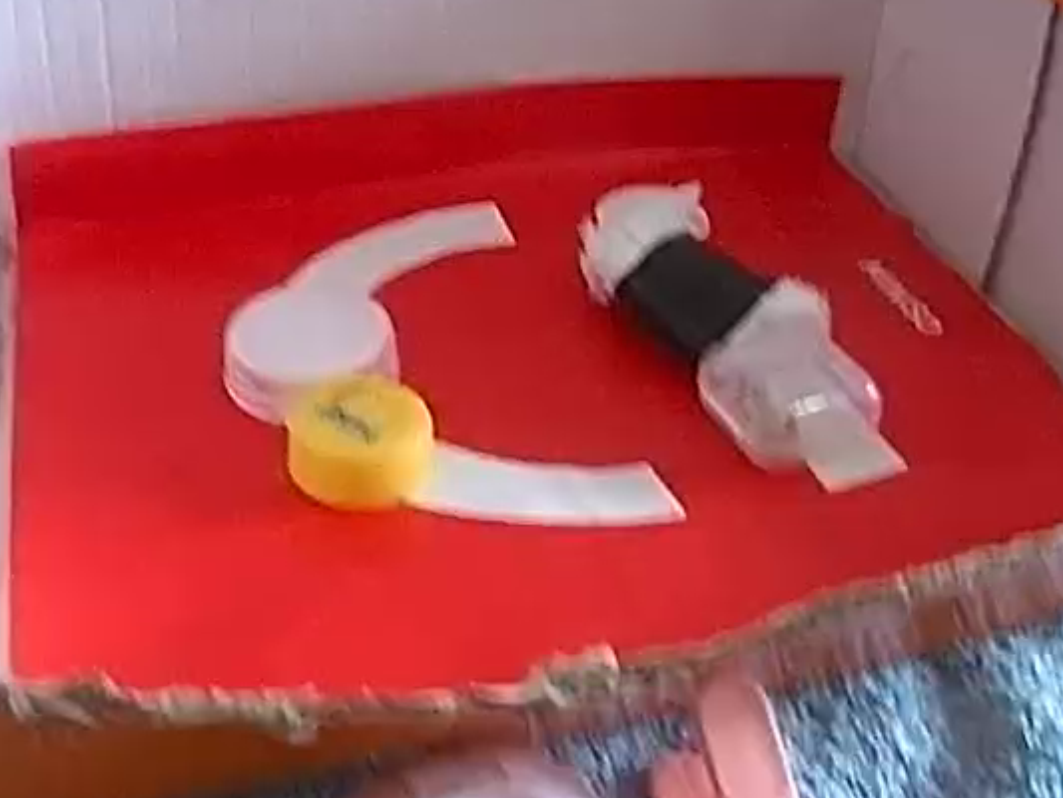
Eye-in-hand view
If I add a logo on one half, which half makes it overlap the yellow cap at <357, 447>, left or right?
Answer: Left.
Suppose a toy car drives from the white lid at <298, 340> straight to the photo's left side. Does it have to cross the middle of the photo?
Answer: No.
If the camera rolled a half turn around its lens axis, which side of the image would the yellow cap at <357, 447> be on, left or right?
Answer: Right.
